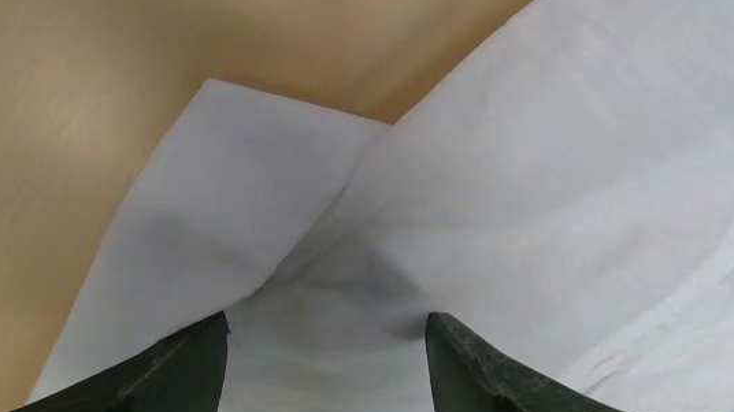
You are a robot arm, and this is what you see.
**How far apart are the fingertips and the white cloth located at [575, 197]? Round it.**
Approximately 0.08 meters.

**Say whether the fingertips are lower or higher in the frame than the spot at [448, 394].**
Higher.

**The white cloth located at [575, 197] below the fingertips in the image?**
No.

